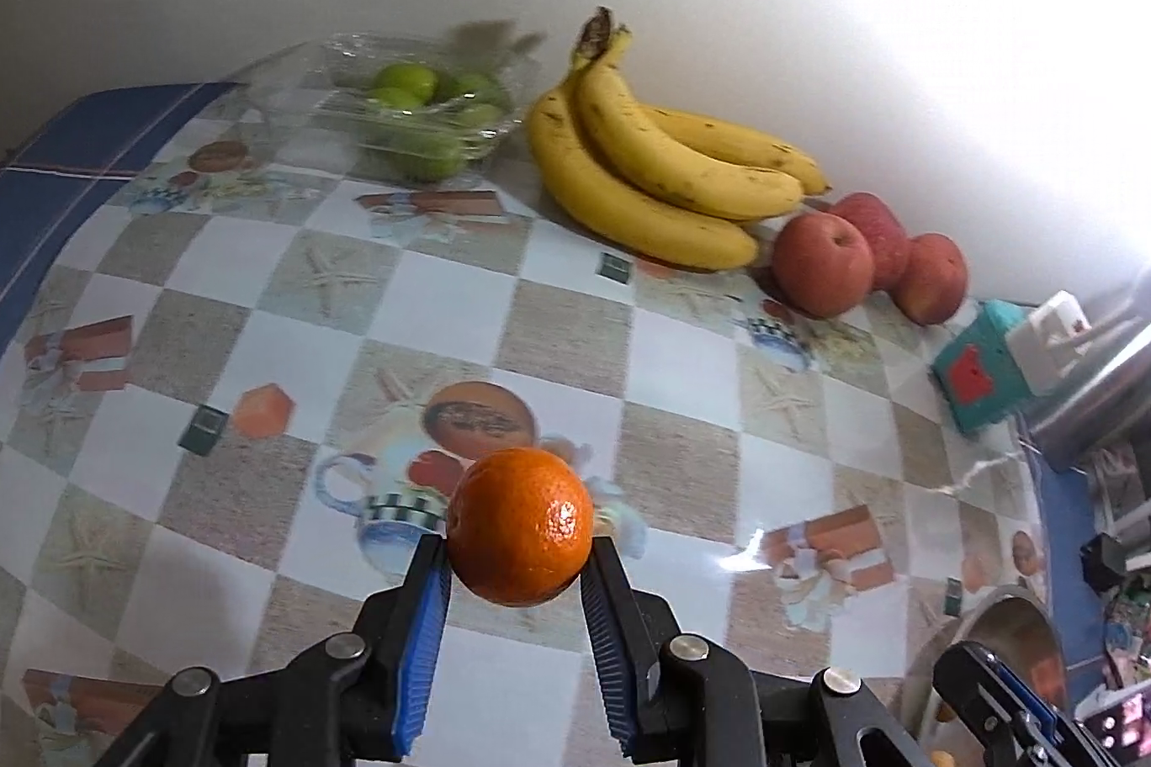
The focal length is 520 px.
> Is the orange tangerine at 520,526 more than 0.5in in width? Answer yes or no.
yes
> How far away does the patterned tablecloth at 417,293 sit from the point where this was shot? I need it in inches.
10.6in
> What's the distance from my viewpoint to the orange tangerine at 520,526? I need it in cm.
10.1cm
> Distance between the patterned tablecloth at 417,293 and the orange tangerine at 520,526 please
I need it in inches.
7.7in
